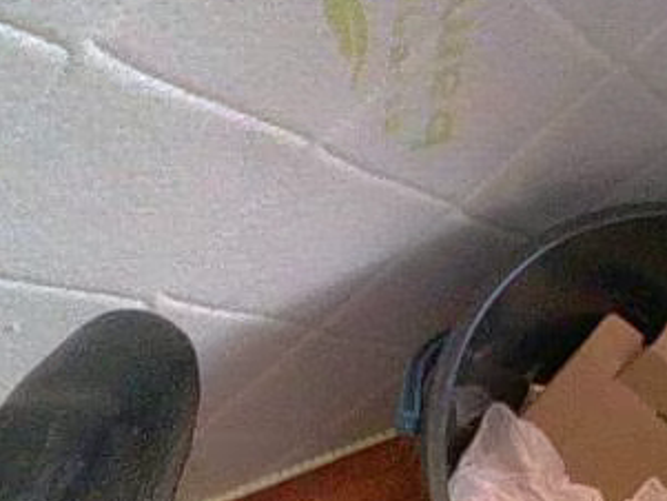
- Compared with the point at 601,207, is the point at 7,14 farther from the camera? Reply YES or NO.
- NO
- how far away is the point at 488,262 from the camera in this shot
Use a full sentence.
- Measured from the camera, the point at 488,262 is 0.50 m away.
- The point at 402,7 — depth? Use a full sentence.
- Judging by eye, the point at 402,7 is 0.31 m from the camera.
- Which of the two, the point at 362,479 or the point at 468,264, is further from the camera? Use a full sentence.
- From the camera's viewpoint, the farther of the point at 362,479 and the point at 468,264 is the point at 362,479.
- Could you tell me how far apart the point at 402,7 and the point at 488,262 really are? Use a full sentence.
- The distance from the point at 402,7 to the point at 488,262 is 0.22 m.
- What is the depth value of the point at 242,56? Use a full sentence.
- From the lens, the point at 242,56 is about 0.30 m away.
